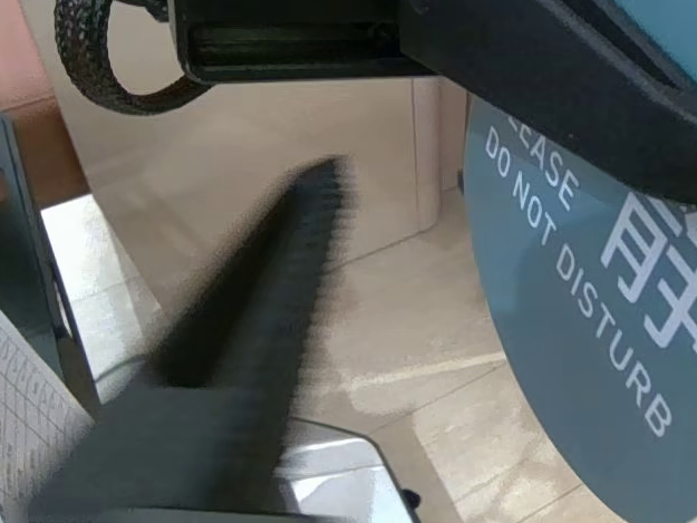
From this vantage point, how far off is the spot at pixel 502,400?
It's roughly 0.971 m from the lens.
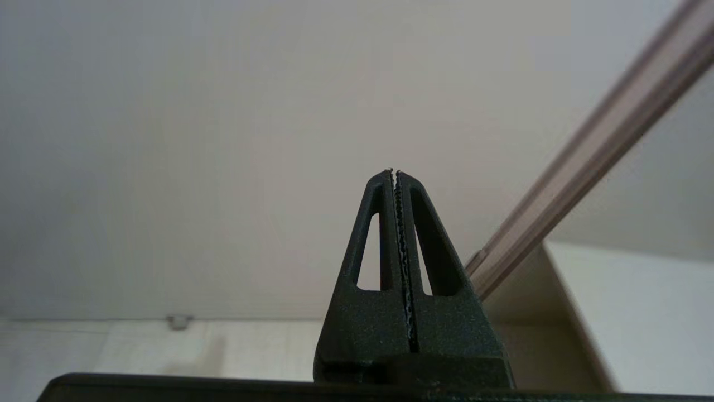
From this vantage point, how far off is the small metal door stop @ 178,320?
It's roughly 0.777 m from the lens.
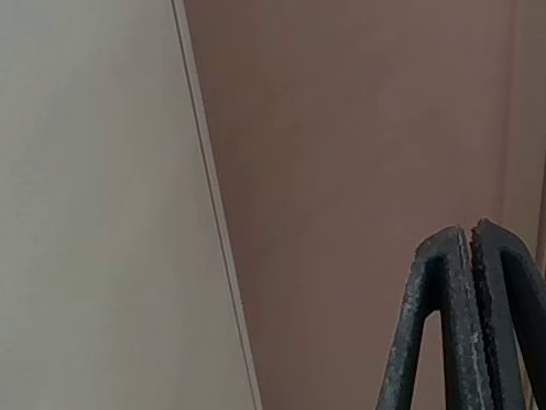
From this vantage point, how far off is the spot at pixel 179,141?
It's roughly 0.503 m from the lens.
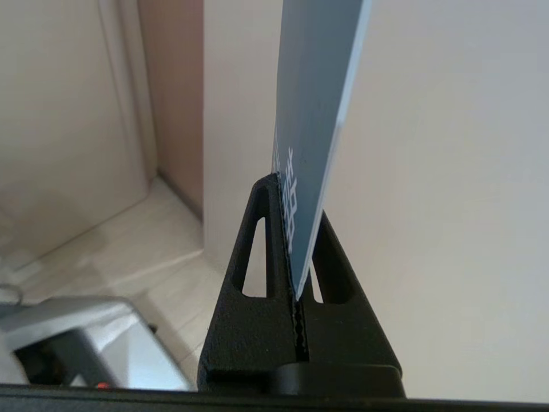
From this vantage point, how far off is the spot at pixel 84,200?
It's roughly 0.948 m from the lens.
